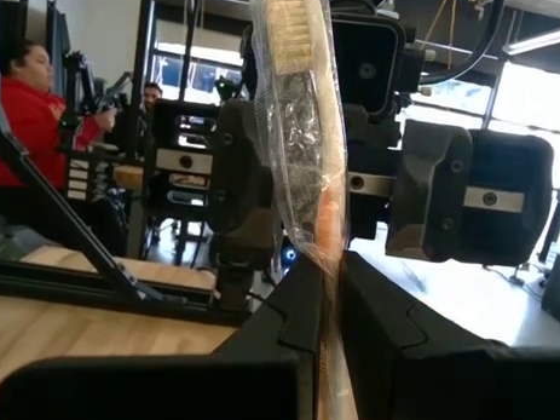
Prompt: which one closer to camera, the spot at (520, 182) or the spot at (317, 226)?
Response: spot at (317, 226)

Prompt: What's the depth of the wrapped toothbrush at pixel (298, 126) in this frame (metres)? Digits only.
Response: 0.102

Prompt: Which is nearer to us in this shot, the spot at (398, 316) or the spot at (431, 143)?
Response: spot at (398, 316)

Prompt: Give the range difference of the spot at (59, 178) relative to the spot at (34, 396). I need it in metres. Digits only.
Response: 1.620

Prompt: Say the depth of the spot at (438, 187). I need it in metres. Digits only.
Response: 0.159

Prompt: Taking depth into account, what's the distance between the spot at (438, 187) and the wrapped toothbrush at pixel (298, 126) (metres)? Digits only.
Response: 0.085

